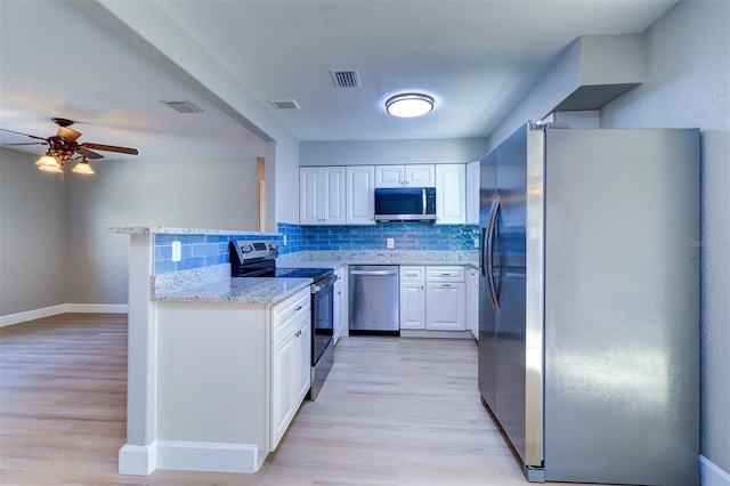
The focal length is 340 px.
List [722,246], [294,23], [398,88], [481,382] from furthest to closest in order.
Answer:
[398,88] → [481,382] → [294,23] → [722,246]

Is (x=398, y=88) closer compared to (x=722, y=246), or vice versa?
(x=722, y=246)

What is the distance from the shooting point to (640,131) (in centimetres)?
164

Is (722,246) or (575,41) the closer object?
(722,246)

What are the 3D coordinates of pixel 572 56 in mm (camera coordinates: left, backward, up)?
(-1363, -2242, 1227)

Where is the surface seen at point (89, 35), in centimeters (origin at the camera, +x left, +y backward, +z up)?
(172, -213, 129)

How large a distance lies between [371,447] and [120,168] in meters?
5.82

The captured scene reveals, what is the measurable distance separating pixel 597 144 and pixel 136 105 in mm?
3831

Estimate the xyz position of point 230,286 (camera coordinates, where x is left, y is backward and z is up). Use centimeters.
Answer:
(80, -203, -26)

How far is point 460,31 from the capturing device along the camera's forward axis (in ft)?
6.94

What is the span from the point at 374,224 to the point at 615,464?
3345 millimetres

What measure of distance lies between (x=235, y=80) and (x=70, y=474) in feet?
9.07

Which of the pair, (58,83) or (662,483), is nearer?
(662,483)

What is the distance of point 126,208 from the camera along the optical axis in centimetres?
550

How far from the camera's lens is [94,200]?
550 cm

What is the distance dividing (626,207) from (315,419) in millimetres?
2163

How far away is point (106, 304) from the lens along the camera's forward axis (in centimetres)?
547

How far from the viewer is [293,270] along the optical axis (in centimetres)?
309

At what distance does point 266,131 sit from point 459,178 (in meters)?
2.42

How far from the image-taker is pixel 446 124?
3881 millimetres

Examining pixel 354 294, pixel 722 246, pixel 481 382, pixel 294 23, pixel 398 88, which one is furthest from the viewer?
pixel 354 294

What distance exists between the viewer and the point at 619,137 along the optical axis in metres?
1.65

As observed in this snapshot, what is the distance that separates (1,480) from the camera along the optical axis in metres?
1.69
